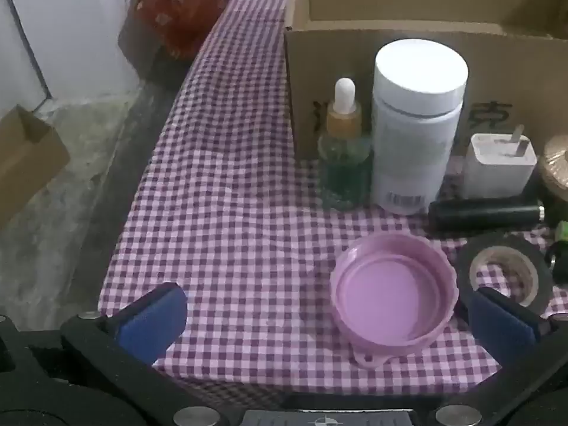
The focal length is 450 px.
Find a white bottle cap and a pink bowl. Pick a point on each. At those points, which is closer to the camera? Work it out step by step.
White bottle cap: at (420, 75), depth ≈ 22.5 cm
Pink bowl: at (393, 285), depth ≈ 25.9 cm
Depths: 22.5 < 25.9
Closer to the camera: white bottle cap
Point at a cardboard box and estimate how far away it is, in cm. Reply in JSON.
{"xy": [6, 184], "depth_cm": 83.6}
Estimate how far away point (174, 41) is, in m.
1.054
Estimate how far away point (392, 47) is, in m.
0.241
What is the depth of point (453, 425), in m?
0.061
